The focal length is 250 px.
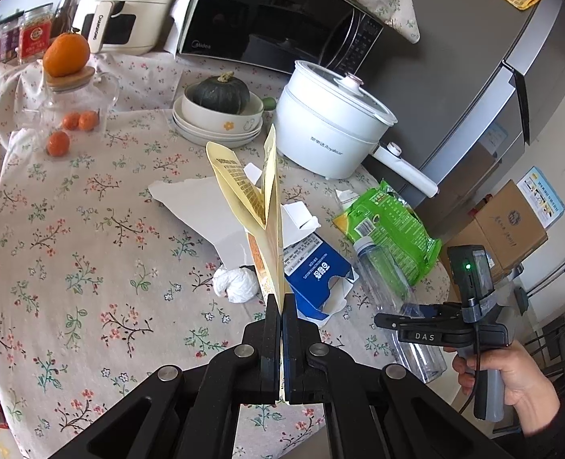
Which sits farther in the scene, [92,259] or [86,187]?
[86,187]

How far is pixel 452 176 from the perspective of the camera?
0.546 m

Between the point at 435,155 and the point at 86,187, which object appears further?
the point at 435,155

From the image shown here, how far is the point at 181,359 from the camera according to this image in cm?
18.6

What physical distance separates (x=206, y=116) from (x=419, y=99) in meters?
0.584

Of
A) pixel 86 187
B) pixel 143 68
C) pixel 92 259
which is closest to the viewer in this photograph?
pixel 92 259

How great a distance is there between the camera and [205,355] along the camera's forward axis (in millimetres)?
198

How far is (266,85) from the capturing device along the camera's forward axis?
528mm

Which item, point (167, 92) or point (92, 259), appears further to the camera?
point (167, 92)

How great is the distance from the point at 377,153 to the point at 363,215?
0.585ft

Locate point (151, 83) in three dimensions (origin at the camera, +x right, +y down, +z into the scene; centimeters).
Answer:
(-27.2, -30.7, 39.3)

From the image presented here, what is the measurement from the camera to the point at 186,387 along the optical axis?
0.202 ft

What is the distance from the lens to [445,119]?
0.500 m

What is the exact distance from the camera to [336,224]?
39.4 centimetres

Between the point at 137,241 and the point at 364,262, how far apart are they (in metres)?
0.300

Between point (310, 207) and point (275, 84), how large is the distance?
35.8 centimetres

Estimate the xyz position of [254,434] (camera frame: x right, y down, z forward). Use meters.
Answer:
(-0.025, 0.184, 0.162)

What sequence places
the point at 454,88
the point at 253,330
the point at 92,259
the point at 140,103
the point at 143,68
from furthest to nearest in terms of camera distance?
the point at 454,88, the point at 140,103, the point at 143,68, the point at 92,259, the point at 253,330

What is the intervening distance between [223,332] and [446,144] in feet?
2.153

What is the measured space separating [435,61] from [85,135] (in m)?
0.843

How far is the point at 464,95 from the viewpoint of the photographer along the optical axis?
17.05 inches

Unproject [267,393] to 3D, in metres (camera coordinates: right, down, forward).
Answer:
(-0.005, 0.050, 0.063)

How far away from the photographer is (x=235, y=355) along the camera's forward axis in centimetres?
7.3
